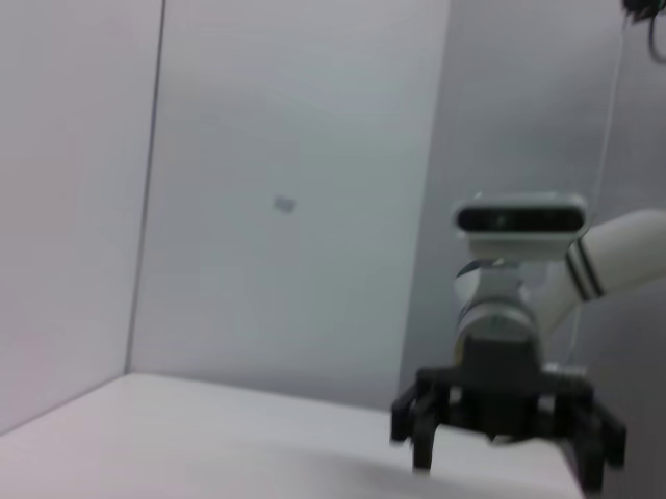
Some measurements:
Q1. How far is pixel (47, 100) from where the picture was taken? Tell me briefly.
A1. Somewhere near 66.5 cm.

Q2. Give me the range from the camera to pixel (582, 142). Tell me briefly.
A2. Maybe 139.8 cm.

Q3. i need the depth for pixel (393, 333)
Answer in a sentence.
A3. Pixel (393, 333) sits about 92.5 cm away.

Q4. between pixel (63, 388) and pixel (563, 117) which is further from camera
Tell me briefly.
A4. Farther: pixel (563, 117)

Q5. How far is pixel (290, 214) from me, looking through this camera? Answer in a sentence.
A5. The camera is 92.2 cm from pixel (290, 214).

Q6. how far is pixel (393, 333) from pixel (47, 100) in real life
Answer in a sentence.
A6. My estimate is 54.3 cm.

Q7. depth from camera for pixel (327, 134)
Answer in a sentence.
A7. Its depth is about 91.8 cm.

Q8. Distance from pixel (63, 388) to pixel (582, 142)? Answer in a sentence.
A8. That's roughly 115.1 cm.

